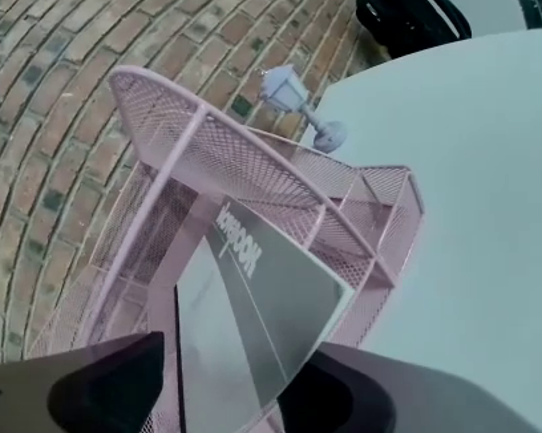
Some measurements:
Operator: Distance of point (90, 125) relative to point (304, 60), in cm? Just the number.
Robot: 55.4
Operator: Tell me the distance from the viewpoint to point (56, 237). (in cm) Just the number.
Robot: 23.3
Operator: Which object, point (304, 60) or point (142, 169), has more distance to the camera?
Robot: point (304, 60)
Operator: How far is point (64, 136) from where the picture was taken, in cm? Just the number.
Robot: 22.7
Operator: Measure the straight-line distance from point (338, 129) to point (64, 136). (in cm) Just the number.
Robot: 51.8
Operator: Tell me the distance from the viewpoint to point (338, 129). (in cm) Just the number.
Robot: 39.3
